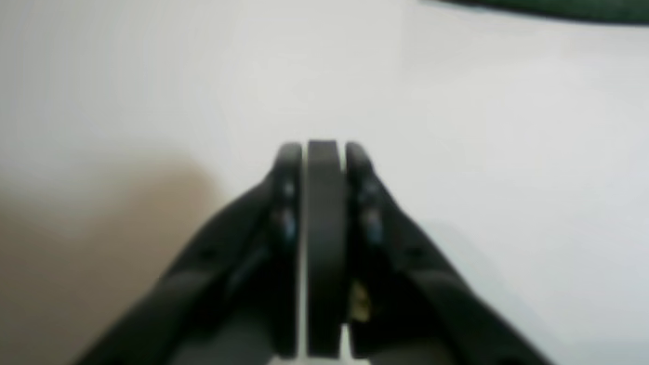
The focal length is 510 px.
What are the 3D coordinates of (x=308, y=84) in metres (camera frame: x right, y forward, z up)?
(-0.006, 0.172, 0.033)

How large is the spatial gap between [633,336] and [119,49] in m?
0.197

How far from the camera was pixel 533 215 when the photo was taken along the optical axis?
154mm

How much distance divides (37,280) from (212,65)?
0.352 ft

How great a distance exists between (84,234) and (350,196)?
0.133 meters

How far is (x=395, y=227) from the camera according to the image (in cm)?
9.1

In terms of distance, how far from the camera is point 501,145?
6.20 inches

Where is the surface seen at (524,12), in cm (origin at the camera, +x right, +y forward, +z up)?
(6.2, 15.9, 5.3)

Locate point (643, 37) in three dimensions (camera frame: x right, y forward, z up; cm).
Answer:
(9.5, 15.2, 4.3)

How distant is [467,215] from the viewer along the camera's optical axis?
15.8 centimetres

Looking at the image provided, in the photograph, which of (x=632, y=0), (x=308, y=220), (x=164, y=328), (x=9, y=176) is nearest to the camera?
(x=164, y=328)

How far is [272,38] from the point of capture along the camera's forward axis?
176mm

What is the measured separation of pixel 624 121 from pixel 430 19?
66mm

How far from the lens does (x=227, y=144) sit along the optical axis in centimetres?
17.8

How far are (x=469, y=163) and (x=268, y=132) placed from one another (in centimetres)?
6.7

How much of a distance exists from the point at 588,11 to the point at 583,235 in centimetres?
6.7

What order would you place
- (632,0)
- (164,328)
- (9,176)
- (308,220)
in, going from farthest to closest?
(9,176) → (632,0) → (308,220) → (164,328)

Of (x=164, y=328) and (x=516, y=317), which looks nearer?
(x=164, y=328)

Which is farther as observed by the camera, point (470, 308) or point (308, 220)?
point (308, 220)

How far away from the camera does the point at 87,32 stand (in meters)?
0.195

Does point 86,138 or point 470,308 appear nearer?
point 470,308

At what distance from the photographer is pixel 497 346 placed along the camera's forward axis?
0.064m

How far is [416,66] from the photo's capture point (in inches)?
6.48
